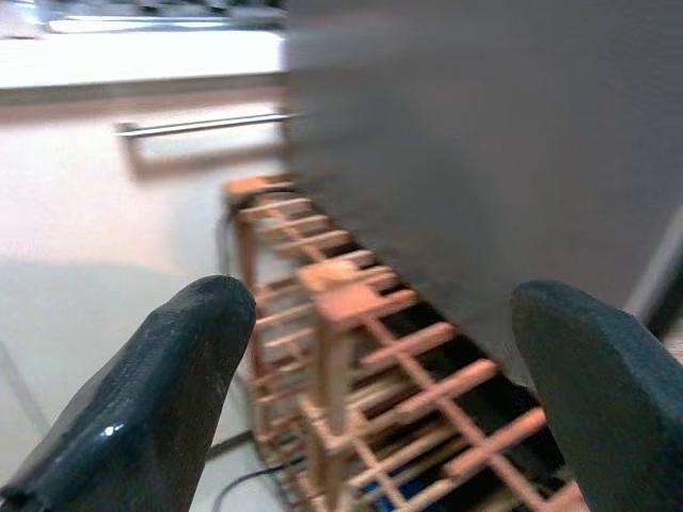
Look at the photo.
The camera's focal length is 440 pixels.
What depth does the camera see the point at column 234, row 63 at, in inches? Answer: 18.8 inches
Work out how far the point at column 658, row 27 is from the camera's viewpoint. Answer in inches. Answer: 7.1 inches
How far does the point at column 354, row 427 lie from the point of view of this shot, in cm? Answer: 47.7 centimeters
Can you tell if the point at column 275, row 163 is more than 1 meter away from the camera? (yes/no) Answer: no
